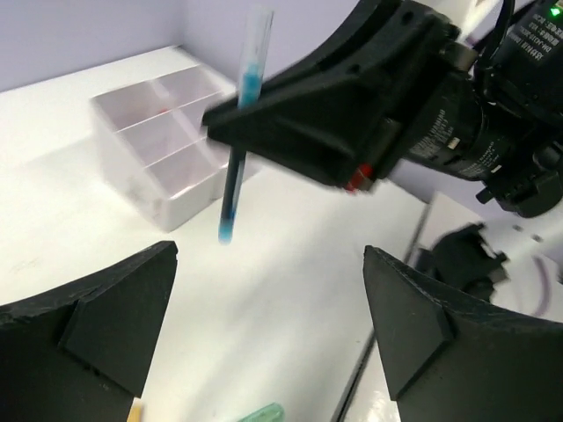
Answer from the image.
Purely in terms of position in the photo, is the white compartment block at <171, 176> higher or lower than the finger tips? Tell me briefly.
In the photo, the white compartment block at <171, 176> appears higher than the finger tips.
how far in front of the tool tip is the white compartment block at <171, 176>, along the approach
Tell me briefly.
That'd be 264 mm.
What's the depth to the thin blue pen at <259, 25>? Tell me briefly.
158 mm.
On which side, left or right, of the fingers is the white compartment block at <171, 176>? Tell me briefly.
left
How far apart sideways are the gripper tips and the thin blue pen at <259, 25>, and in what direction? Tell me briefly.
My estimate is 5 mm left.
